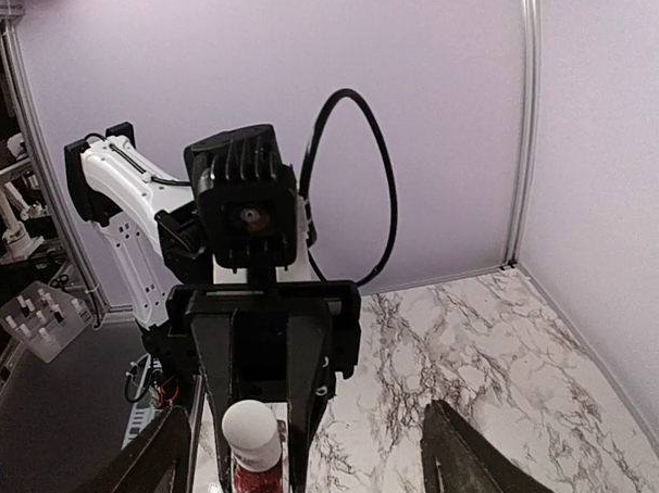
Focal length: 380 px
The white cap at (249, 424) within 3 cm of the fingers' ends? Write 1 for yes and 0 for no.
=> 1
